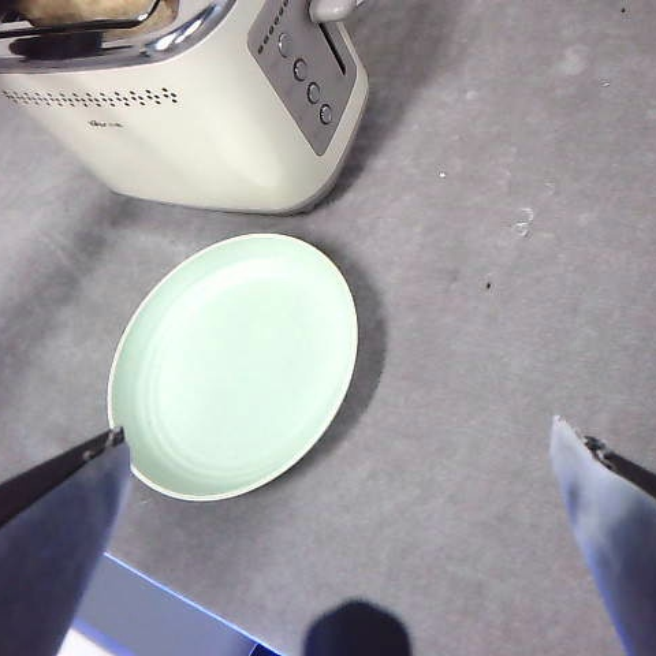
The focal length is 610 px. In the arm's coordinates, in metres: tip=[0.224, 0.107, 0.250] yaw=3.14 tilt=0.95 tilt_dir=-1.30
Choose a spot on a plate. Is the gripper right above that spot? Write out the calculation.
Plate: at (242, 361)
Where the gripper would land: (497, 589)
Error right in the image ≈ -0.163 m
Error up in the image ≈ 0.159 m
Image right, in the arm's axes = (cos(yaw), sin(yaw)) = (cos(3.14), sin(3.14)) = (-1.000, 0.002)
Image up, in the arm's axes = (-sin(yaw), cos(yaw)) = (-0.002, -1.000)
Move = error right × image right + error up × image up = -0.163 × (-1.000, 0.002) + 0.159 × (-0.002, -1.000) = (0.163, -0.159) m
Target = tip + move = (0.224, 0.107) + (0.163, -0.159) = (0.387, -0.052) m
Length of the move = √(0.163² + (-0.159)²) = 0.228 m
Lined up (within 0.02 m)? 0.228 ≥ 0.02, so no
